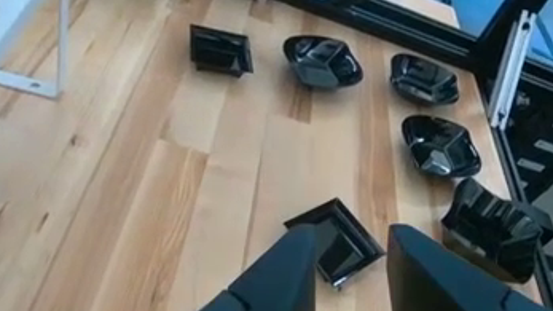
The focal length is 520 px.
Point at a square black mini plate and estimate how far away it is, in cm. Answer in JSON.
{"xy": [348, 246], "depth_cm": 41.4}
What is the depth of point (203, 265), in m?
0.365
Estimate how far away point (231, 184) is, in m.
0.424
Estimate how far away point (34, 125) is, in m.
0.392
